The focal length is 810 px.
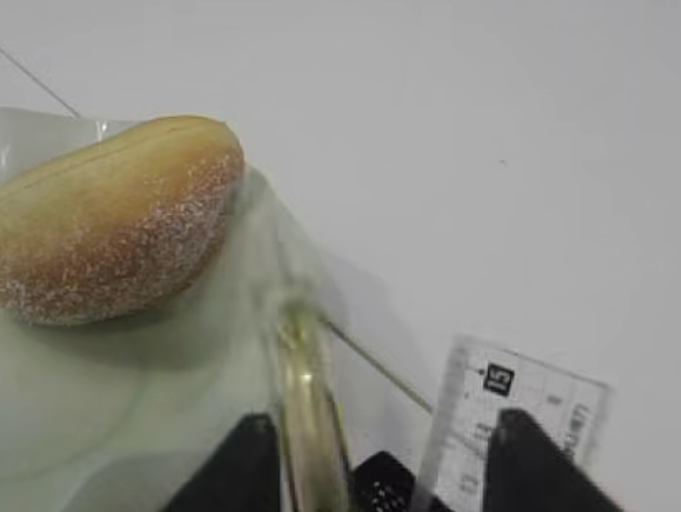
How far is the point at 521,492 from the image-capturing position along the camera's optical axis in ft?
0.304

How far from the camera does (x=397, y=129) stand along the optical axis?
490mm

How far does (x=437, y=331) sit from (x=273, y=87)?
0.242 metres

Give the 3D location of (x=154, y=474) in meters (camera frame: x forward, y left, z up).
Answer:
(0.277, 0.062, -0.073)

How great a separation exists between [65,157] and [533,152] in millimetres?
268

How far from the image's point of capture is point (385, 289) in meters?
0.371

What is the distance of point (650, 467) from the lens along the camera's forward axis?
292 mm

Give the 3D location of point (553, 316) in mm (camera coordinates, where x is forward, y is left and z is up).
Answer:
(357, -94, -27)

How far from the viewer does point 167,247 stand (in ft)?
0.991

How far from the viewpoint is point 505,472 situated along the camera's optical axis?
0.330ft

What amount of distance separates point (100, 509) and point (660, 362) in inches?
8.81

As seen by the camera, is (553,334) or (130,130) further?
(553,334)

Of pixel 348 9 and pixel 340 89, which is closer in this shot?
pixel 340 89

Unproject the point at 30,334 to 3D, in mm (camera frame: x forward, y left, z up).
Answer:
(334, 123, -31)

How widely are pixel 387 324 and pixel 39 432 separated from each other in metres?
0.141

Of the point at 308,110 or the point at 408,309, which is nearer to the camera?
the point at 408,309

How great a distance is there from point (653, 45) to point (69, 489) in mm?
514

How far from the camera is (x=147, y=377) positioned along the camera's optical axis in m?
0.319

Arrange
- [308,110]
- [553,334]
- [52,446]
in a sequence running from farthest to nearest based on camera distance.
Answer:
[308,110], [553,334], [52,446]

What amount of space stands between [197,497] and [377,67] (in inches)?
19.30

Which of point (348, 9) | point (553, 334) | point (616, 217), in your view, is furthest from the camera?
point (348, 9)

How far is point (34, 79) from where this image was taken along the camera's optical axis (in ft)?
1.707

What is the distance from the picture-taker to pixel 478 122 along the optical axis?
0.499 m
